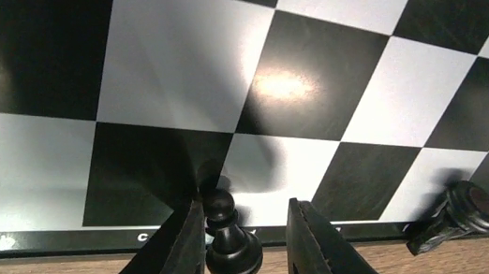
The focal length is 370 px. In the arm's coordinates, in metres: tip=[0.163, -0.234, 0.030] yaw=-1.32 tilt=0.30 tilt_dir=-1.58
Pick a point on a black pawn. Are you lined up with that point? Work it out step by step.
Black pawn: pixel (235, 254)
Spot straight below the gripper: (246, 222)
Gap right in the image ≈ -0.004 m
Gap up in the image ≈ -0.005 m
Image right, in the arm's axes = (cos(yaw), sin(yaw)) = (cos(-1.32), sin(-1.32)) = (0.248, -0.969)
Image up, in the arm's axes = (-sin(yaw), cos(yaw)) = (0.969, 0.248)
Move = gap right · image right + gap up · image up = -0.004 · (0.248, -0.969) + (-0.005) · (0.969, 0.248) = (-0.006, 0.003) m
Target = tip + move = (0.163, -0.234) + (-0.006, 0.003) = (0.157, -0.231) m
Distance to move = √((-0.006)² + 0.003²) = 0.007 m
Lined up (within 0.02 m)? 0.007 < 0.02, so yes
